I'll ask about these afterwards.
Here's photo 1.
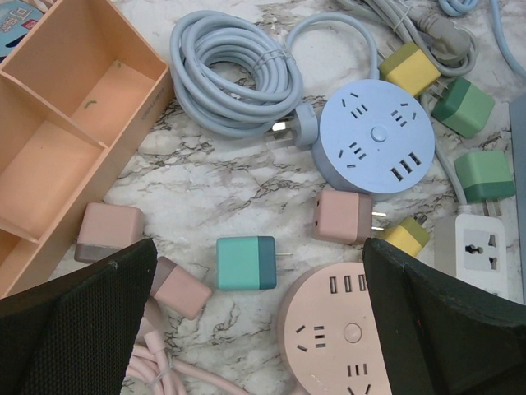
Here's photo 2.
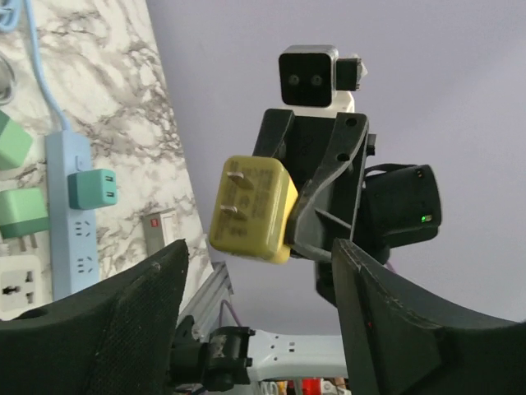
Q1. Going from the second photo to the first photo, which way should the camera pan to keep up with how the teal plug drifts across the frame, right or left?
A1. right

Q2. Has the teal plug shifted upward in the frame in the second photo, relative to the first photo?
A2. yes

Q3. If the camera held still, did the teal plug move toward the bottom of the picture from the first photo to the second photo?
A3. no

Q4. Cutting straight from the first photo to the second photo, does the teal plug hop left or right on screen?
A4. left

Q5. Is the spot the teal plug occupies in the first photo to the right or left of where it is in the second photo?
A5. right

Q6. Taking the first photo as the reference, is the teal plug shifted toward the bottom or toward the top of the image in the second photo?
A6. toward the top

